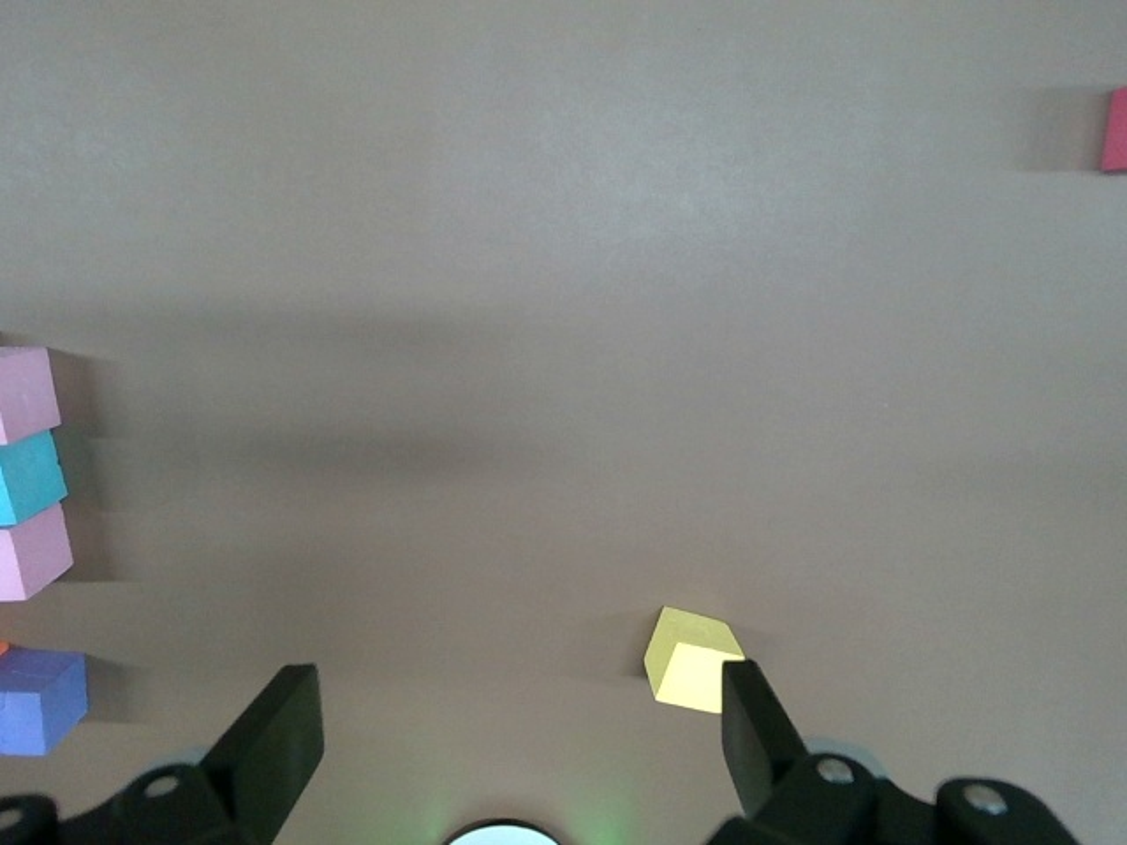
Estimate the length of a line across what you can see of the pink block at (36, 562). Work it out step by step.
Actual span ~ 5.9 cm
Endpoints: (36, 516), (36, 592)
Span in the image = 592 - 516 = 76 px
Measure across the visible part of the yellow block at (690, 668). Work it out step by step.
Actual span ~ 7.9 cm
Endpoints: (681, 705), (705, 616)
Span in the image = sqrt((705 - 681)**2 + (705 - 616)**2) = 92 px
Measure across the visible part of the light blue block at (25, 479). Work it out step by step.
Actual span ~ 5.8 cm
Endpoints: (16, 442), (35, 514)
Span in the image = sqrt((35 - 16)**2 + (514 - 442)**2) = 74 px
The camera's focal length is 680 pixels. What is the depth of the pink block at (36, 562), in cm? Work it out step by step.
Distance = focal length * actual span / span in the image = 680 * 5.9 / 76 = 52.8 cm
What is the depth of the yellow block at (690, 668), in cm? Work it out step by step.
Distance = focal length * actual span / span in the image = 680 * 7.9 / 92 = 58.4 cm
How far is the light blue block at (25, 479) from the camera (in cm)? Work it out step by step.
Distance = focal length * actual span / span in the image = 680 * 5.8 / 74 = 53.3 cm
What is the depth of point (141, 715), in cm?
61.9
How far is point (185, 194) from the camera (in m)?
0.505
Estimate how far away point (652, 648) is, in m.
0.617
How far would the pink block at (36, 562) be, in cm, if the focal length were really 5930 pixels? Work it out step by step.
Distance = focal length * actual span / span in the image = 5930 * 5.9 / 76 = 460.4 cm
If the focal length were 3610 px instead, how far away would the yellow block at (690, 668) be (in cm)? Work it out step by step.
Distance = focal length * actual span / span in the image = 3610 * 7.9 / 92 = 310.0 cm
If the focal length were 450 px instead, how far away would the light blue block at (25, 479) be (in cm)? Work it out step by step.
Distance = focal length * actual span / span in the image = 450 * 5.8 / 74 = 35.3 cm
